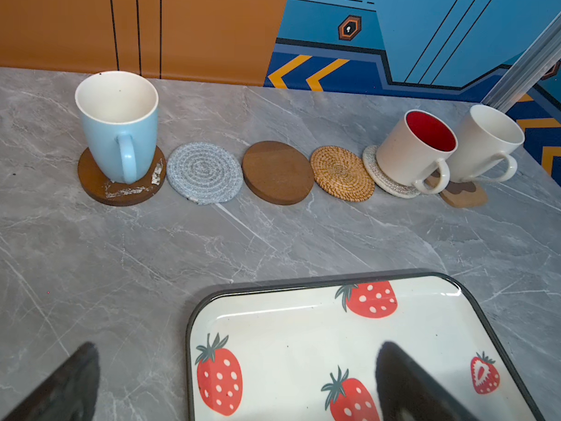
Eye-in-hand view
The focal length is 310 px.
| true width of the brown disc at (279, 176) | 107 millimeters |
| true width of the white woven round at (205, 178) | 103 millimeters |
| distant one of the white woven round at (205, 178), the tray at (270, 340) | the white woven round |
